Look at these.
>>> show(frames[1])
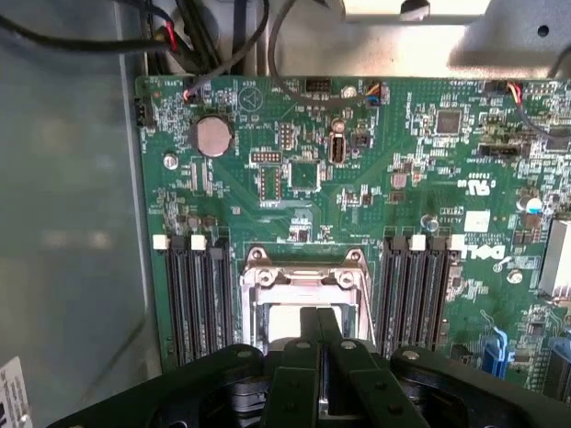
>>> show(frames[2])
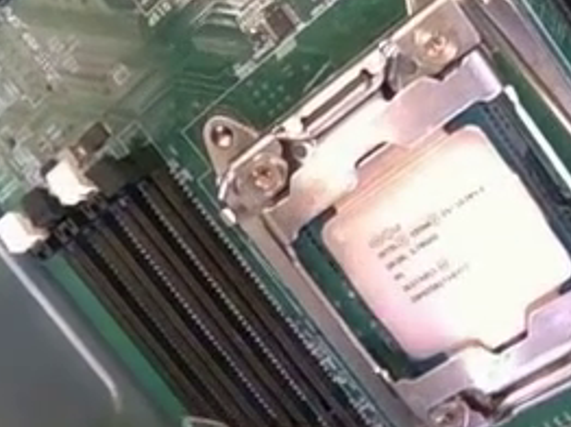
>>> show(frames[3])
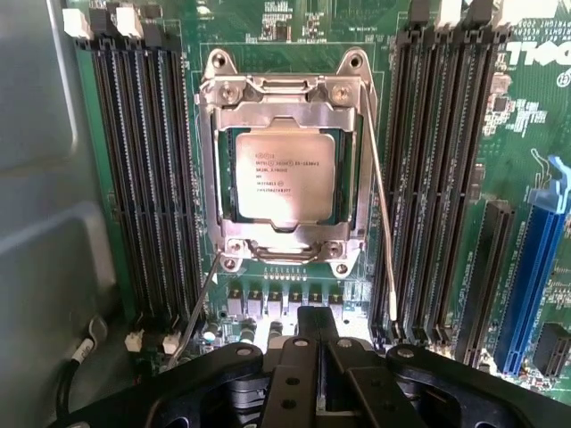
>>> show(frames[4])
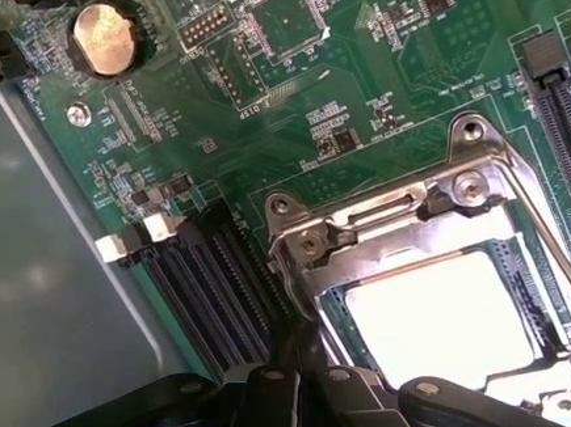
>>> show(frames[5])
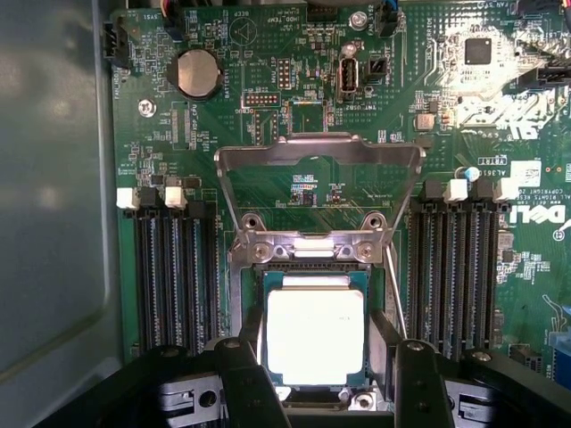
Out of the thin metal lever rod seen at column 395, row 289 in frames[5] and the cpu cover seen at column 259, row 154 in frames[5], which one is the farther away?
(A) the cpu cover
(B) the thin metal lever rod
B
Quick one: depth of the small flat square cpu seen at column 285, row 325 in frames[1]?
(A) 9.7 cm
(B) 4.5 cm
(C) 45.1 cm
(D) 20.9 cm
D
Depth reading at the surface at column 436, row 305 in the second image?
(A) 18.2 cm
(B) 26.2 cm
A
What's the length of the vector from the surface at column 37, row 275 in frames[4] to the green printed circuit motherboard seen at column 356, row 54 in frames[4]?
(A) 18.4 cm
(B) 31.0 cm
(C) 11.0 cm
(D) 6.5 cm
C
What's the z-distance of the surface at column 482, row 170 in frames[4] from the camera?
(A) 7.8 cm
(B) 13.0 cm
B
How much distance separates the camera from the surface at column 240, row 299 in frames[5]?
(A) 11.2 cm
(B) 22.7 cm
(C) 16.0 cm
C
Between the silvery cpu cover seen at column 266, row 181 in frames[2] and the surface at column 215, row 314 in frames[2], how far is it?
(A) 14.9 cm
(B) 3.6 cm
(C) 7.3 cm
B
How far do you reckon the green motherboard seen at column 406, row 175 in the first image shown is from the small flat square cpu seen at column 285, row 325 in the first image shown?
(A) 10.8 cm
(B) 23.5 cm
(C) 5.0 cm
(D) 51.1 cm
A
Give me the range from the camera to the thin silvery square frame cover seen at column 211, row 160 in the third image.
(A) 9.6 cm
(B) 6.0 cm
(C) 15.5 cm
C
